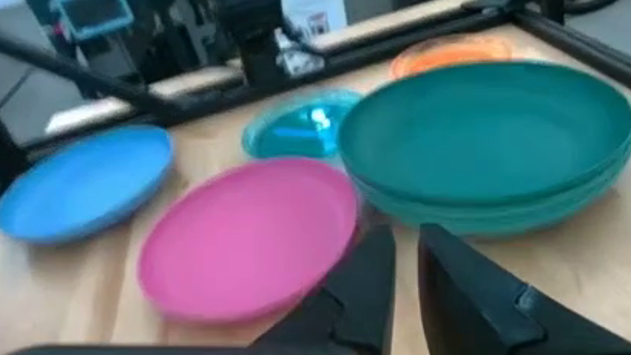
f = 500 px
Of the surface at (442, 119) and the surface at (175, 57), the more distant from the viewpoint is the surface at (175, 57).
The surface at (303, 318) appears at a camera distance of 7 cm.
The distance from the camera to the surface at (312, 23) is 230 cm.
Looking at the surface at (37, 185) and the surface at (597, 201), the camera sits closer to the surface at (597, 201).
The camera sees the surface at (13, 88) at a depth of 346 cm.
